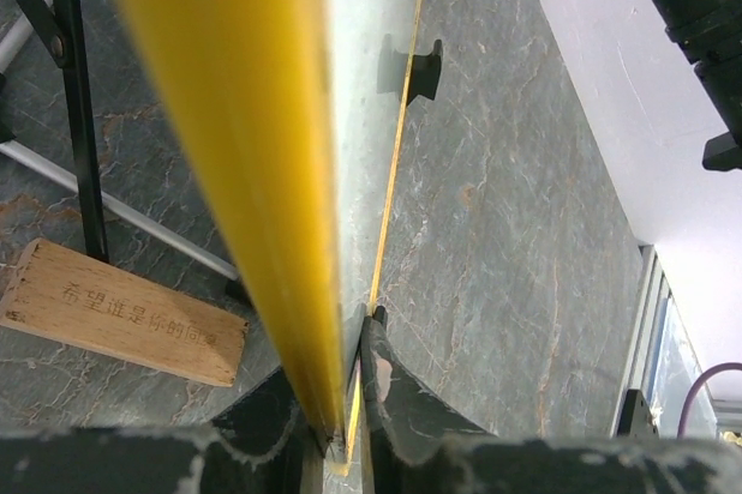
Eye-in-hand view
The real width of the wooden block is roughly 1.0 inches.
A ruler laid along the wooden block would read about 2.9 inches.
